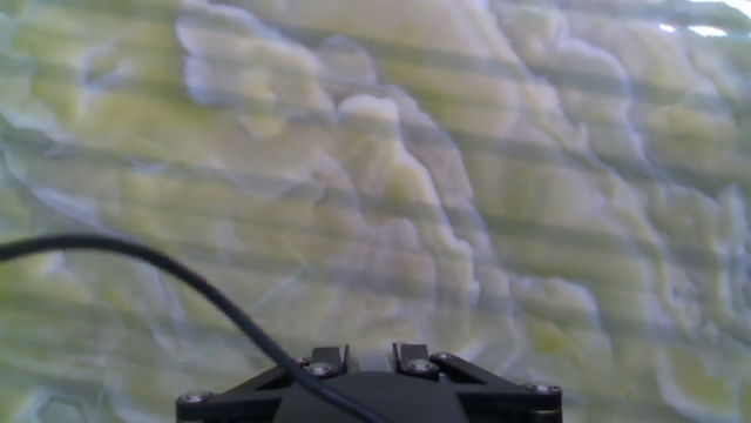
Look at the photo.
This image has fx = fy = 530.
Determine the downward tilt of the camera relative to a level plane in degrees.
89 degrees
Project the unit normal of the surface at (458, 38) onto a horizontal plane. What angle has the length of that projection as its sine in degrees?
0 degrees
